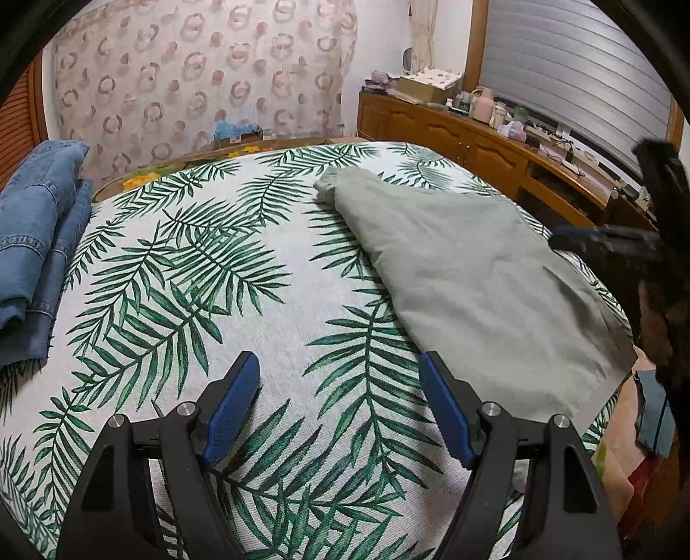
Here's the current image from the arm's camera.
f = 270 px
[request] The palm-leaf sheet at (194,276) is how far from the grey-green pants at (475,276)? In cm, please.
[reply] 20 centimeters
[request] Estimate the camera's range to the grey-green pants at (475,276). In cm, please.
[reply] 18 centimeters
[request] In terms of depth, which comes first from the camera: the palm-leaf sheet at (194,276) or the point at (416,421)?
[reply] the point at (416,421)
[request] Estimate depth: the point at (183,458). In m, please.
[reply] 0.05 meters
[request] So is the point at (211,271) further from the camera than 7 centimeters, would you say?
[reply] yes
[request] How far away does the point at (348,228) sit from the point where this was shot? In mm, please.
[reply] 214 millimeters
